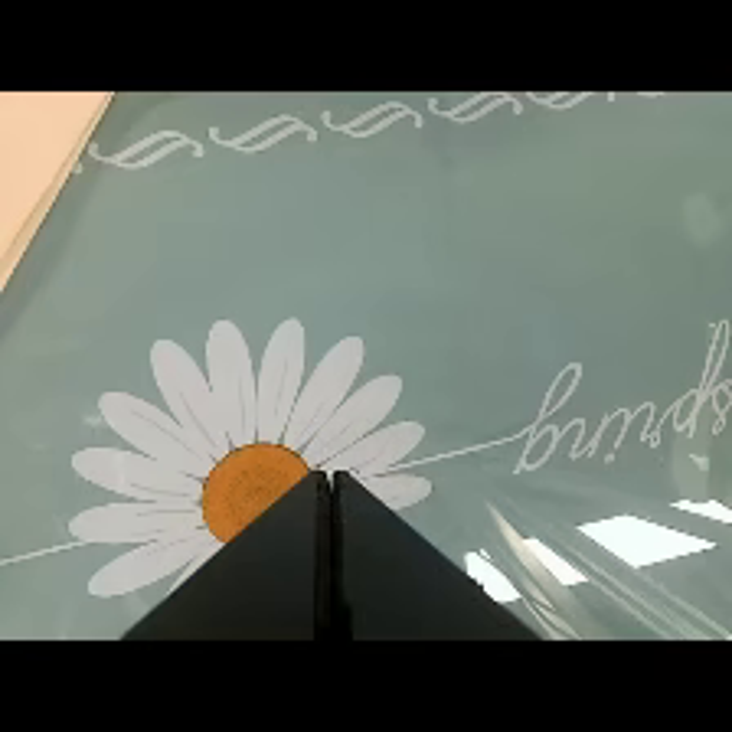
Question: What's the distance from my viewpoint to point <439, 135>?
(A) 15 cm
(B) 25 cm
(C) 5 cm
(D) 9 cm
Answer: (B) 25 cm

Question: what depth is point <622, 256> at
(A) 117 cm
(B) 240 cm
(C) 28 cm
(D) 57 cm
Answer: (C) 28 cm

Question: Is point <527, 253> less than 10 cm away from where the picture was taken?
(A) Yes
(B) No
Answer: (B) No

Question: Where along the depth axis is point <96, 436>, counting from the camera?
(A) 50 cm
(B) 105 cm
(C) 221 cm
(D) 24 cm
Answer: (D) 24 cm

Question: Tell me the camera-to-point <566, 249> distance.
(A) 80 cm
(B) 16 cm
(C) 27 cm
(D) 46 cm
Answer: (C) 27 cm

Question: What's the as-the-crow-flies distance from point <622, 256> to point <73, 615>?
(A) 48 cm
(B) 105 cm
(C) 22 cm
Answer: (C) 22 cm

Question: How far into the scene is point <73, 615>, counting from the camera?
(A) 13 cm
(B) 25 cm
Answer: (B) 25 cm

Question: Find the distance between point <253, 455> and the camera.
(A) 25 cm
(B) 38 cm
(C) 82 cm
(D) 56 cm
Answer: (A) 25 cm

